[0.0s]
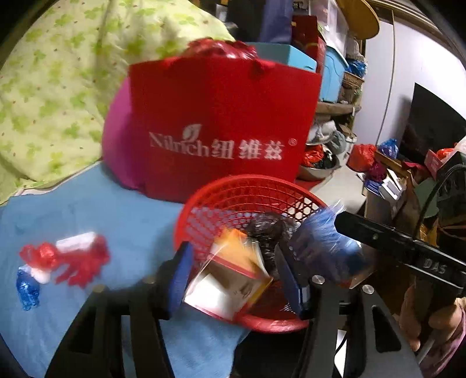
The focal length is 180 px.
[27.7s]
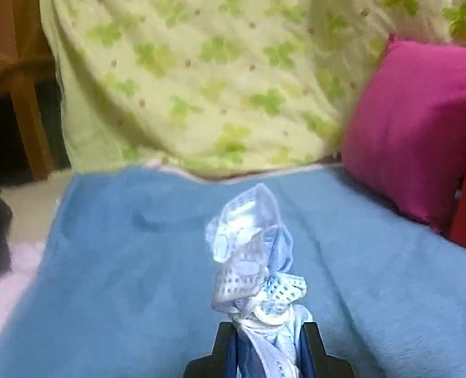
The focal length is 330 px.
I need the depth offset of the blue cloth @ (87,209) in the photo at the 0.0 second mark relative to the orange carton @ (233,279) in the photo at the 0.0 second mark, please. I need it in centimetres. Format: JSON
{"estimate_cm": 25.5}
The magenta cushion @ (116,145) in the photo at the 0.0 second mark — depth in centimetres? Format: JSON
{"estimate_cm": 39.1}
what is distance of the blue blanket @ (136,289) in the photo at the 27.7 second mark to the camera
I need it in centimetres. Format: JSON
{"estimate_cm": 46.5}
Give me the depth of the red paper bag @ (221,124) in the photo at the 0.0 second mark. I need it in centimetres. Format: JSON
{"estimate_cm": 25.2}
